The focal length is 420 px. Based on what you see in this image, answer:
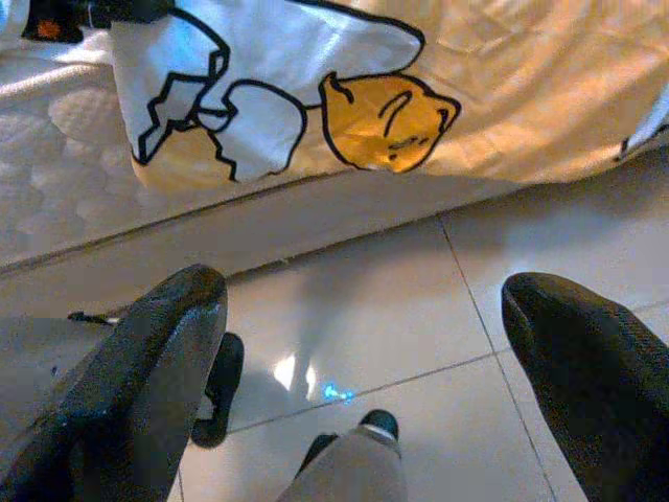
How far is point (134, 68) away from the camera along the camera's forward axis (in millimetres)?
293

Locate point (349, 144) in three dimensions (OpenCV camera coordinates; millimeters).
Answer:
(16, -101, 413)

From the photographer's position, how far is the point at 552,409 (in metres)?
0.083

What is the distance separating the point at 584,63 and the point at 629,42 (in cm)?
3.3

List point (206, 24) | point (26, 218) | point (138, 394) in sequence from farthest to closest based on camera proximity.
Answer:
point (26, 218), point (206, 24), point (138, 394)

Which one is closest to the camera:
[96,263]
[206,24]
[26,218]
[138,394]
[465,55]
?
[138,394]

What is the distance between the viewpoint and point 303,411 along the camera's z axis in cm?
67.2

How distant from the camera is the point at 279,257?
729mm

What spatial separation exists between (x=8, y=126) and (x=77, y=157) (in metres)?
0.056

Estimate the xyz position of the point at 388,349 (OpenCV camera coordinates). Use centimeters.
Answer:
(9.0, 16.8, 69.0)

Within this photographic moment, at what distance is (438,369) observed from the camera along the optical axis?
2.203 ft

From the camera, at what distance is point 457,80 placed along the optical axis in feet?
1.238

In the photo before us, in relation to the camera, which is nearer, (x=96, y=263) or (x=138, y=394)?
(x=138, y=394)

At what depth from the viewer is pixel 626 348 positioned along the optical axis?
66mm

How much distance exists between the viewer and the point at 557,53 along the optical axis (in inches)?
14.06

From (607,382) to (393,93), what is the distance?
0.352 m

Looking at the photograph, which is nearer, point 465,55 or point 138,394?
point 138,394

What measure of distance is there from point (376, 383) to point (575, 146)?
0.441 metres

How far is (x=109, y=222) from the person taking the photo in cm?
49.1

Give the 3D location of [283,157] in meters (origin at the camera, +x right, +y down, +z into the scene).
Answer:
(-0.047, -0.086, 0.401)

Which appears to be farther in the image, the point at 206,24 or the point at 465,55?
the point at 465,55

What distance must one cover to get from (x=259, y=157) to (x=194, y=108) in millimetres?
78

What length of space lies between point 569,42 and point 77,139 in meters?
0.432
